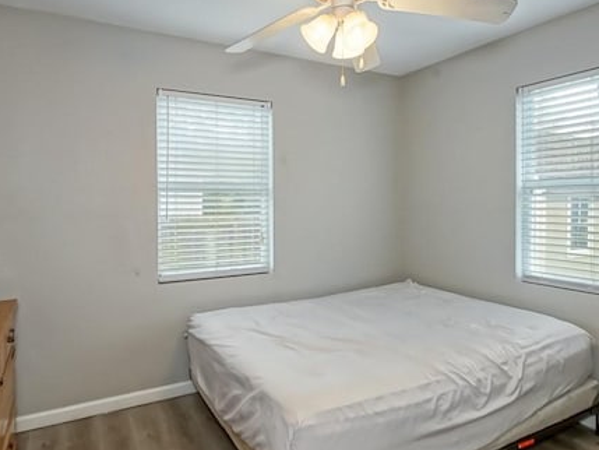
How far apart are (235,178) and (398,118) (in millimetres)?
1797

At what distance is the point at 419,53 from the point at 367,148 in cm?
91

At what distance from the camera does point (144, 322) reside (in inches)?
118

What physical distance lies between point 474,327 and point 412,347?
1.79 ft

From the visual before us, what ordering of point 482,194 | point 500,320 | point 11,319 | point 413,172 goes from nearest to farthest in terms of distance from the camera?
1. point 11,319
2. point 500,320
3. point 482,194
4. point 413,172

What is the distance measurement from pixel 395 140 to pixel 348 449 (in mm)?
3047

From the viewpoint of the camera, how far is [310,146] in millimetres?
3633

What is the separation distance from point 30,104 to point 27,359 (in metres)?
1.57

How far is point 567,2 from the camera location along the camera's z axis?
258cm

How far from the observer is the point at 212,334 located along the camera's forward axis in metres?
2.58

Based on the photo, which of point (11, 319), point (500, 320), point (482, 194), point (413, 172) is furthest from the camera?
point (413, 172)

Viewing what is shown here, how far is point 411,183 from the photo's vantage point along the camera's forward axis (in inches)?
160

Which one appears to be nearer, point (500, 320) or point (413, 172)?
point (500, 320)

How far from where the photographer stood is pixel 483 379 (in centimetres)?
210

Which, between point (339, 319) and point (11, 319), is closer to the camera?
point (11, 319)

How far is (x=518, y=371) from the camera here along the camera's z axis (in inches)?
88.3

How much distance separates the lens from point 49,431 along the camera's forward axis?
8.72ft

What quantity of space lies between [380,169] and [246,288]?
169 centimetres

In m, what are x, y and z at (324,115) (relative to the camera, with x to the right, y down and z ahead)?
(0.22, -0.95, 3.69)

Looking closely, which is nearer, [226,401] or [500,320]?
[226,401]

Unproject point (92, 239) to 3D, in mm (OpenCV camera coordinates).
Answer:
(-1354, 93, 2797)

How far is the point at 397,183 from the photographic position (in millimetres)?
4164

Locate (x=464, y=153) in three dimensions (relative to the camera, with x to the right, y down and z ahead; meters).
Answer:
(1.34, -0.59, 3.54)
